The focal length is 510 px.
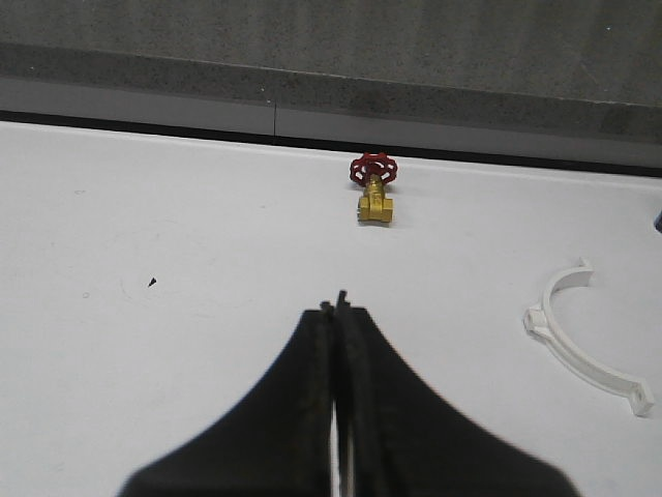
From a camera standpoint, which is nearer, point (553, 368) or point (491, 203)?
point (553, 368)

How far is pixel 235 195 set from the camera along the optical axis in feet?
1.755

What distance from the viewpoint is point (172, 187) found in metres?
0.533

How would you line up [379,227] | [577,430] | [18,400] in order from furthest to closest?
1. [379,227]
2. [577,430]
3. [18,400]

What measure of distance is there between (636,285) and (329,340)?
0.481 m

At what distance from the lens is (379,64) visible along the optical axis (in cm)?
58.3

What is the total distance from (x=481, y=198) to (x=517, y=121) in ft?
0.326

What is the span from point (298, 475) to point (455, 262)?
17.75 inches

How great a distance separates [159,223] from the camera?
492mm

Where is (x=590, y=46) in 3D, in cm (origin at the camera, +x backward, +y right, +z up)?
(-69.1, 34.8, 24.2)

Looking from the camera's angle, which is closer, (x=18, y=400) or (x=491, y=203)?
(x=18, y=400)

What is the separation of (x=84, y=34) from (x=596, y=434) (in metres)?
0.616

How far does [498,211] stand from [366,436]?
1.706ft

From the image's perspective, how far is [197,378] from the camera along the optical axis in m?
0.372

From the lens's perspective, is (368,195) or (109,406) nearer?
(109,406)

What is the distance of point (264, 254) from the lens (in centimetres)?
47.5

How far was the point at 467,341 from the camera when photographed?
422mm

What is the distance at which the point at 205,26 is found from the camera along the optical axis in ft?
2.009

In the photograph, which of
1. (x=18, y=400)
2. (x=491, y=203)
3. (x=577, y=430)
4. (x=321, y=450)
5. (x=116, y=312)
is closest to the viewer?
(x=321, y=450)

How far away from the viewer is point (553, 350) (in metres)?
0.419

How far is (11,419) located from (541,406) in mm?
371

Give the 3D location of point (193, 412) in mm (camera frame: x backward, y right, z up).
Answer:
(-352, -95, -129)

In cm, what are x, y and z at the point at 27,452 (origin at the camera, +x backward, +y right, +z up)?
(-32.1, -19.2, -14.3)
